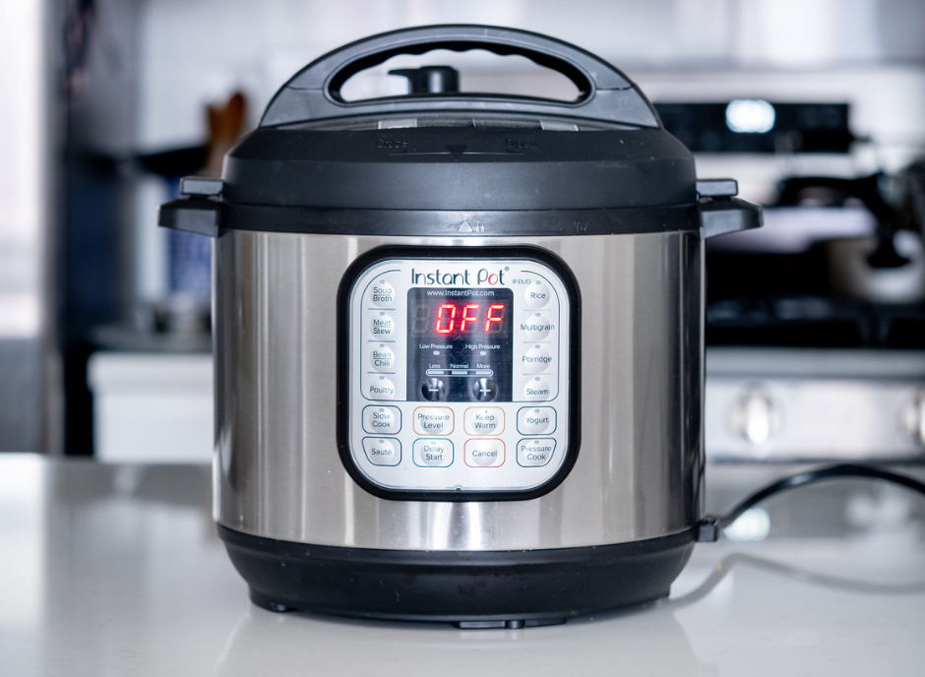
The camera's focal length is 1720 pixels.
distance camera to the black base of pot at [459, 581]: 898 mm
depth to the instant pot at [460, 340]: 885 mm
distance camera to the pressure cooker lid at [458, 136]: 897 mm
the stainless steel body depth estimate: 906 mm
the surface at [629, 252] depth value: 903 mm
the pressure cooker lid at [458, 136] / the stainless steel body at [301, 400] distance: 161 mm
